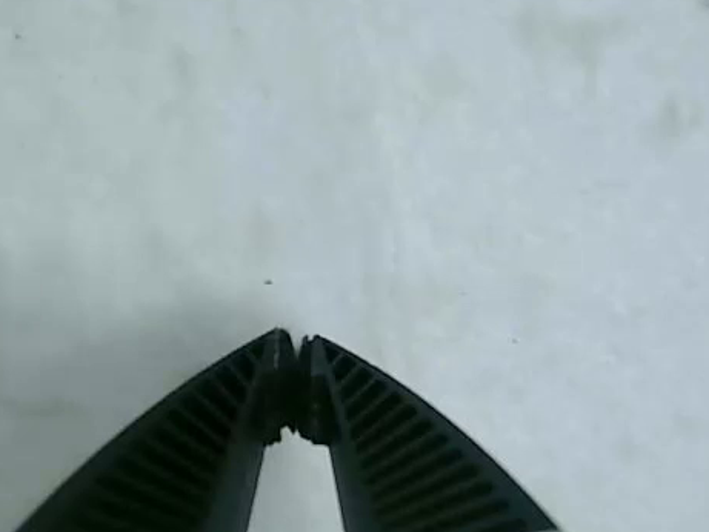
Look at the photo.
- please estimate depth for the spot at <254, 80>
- around 13.1 cm
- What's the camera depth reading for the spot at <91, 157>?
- around 12.4 cm
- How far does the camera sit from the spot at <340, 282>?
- around 13.4 cm
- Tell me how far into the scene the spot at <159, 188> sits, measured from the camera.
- around 12.7 cm
